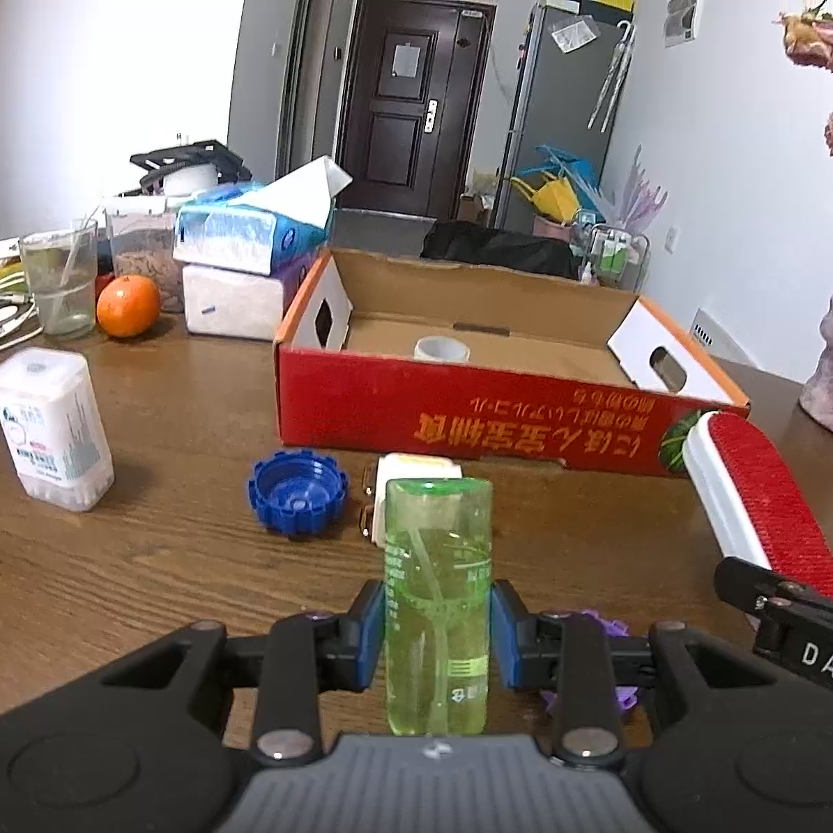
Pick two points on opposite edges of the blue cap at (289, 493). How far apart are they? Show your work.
True span ≈ 5.4 cm
Edges: (248, 495), (349, 492)
Span in pixels = √((349 − 248)² + (495 − 492)²) = 101 px
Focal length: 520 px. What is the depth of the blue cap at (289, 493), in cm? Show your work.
Depth = focal length × true span / span in pixels = 520 × 5.4 / 101 = 27.8 cm
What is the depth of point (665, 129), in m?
1.683
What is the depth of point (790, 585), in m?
0.148
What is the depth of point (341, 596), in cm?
24.2
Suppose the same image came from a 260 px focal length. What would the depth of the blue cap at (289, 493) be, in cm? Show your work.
Depth = focal length × true span / span in pixels = 260 × 5.4 / 101 = 13.9 cm
